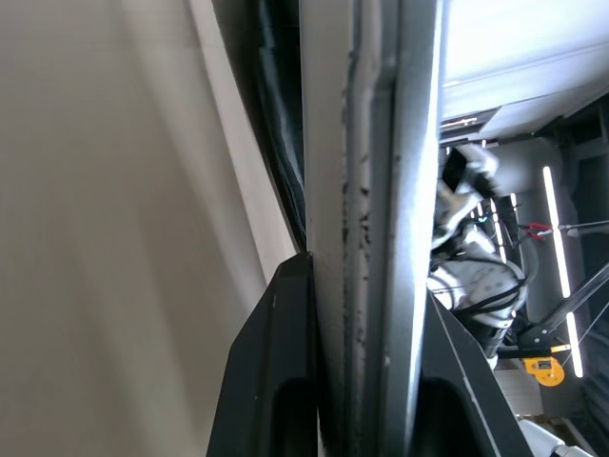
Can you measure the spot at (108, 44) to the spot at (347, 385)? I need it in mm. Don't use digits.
One hundred seventy-seven millimetres
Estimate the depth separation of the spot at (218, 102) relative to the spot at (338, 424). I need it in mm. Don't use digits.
One hundred eighty-five millimetres
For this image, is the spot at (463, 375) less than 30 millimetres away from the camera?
No
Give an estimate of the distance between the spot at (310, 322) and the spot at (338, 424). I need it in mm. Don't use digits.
Eighteen millimetres
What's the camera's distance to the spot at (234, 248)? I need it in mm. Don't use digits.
Two hundred twenty-five millimetres
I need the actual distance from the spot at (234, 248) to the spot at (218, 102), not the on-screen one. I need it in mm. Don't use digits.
One hundred millimetres
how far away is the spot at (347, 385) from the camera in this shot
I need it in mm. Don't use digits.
Fifty-eight millimetres
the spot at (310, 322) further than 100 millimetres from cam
No
